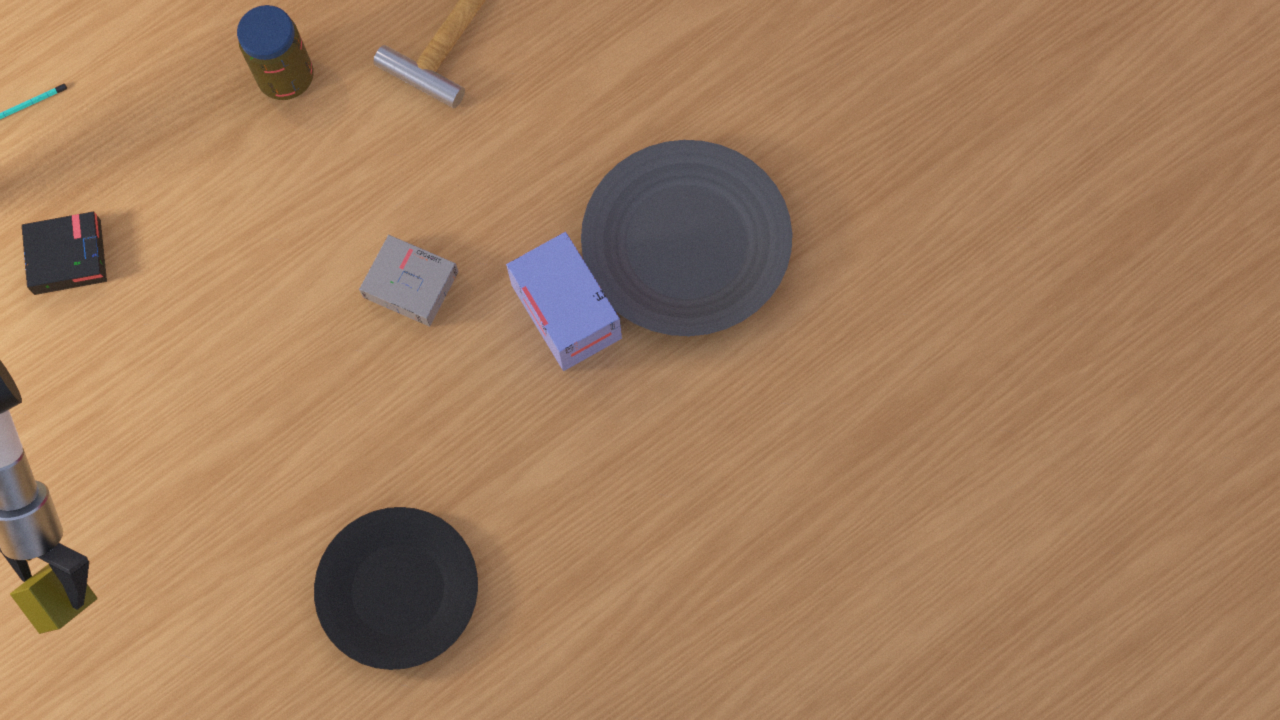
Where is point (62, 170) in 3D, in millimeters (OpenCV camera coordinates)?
(-669, -220, 2169)

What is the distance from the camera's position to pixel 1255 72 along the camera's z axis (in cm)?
216.5

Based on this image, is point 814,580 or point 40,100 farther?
point 40,100

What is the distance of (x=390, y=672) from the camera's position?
1976 millimetres

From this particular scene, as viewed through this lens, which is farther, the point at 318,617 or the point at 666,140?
the point at 666,140

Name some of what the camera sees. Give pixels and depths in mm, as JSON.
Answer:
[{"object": "box", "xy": [564, 301], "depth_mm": 2028}, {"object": "plate", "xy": [687, 237], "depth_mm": 2116}]

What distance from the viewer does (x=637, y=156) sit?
6.988 feet

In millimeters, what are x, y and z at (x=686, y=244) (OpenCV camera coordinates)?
(52, -130, 2114)

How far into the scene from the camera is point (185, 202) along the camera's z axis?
7.059 feet

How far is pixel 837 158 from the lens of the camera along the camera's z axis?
2.146 m

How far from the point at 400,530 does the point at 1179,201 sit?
946 millimetres

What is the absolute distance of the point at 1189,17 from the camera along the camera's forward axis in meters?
2.189

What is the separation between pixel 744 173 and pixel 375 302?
0.441 meters

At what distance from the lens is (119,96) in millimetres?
2197

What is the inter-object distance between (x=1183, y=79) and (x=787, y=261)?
51.8 cm

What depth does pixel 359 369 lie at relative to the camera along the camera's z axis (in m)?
2.082

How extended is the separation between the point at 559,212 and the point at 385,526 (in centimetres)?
41.0
